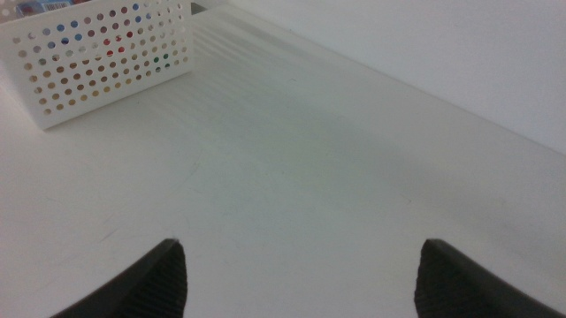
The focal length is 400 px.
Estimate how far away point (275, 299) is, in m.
0.366
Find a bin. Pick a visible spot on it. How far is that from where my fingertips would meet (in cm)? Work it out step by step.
Where the fingertips would meet: at (305, 264), depth ~ 11.9 cm
Bin: at (98, 62), depth ~ 51.9 cm
Forward = object depth - fingertip depth = 51.9 - 11.9 = 40.0 cm
Right of the fingertips ~ -24.5 cm
Down from the fingertips ~ -15.6 cm
Straight-line distance = sqrt(forward**2 + right**2 + down**2) = sqrt(40.0**2 + (-24.5)**2 + (-15.6)**2) = 49.4 cm
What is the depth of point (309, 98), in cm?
60.0
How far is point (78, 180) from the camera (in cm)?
46.8
